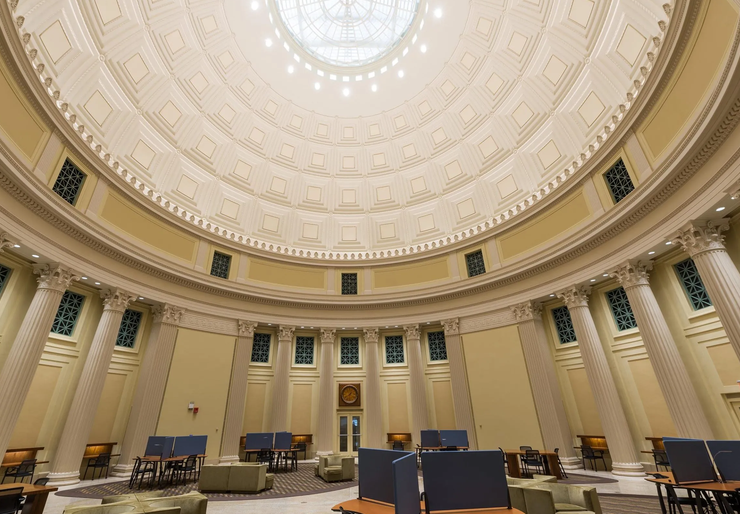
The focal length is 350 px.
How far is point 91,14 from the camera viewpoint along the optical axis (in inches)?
536

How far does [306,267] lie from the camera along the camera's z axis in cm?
2137

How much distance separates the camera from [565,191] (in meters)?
16.3

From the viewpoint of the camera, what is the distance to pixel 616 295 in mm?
15004

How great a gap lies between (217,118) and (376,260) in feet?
40.5

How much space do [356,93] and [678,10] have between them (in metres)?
16.2

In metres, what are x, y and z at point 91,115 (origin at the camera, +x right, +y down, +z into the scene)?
(-11.85, -6.01, 14.46)

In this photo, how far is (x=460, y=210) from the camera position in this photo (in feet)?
71.2

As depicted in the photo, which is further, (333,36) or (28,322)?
(333,36)

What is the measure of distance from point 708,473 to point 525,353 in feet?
31.2

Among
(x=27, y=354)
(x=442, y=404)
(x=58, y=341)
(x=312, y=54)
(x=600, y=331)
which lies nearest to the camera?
(x=27, y=354)

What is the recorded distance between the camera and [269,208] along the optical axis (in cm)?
2197

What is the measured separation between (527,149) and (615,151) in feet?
17.1

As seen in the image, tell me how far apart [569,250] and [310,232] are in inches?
578

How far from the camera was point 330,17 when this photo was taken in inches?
906

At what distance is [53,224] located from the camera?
11822 mm

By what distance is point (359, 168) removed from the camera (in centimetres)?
2379

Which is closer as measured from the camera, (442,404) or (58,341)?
(58,341)

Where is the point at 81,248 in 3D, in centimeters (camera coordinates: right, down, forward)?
(-1104, -32, 1284)

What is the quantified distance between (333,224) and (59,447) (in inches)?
668

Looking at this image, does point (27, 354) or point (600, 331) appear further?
point (600, 331)

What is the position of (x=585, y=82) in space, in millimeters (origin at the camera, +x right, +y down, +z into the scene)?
(9400, -7626, 16044)

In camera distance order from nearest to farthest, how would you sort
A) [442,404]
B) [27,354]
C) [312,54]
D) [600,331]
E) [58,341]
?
[27,354], [58,341], [600,331], [442,404], [312,54]
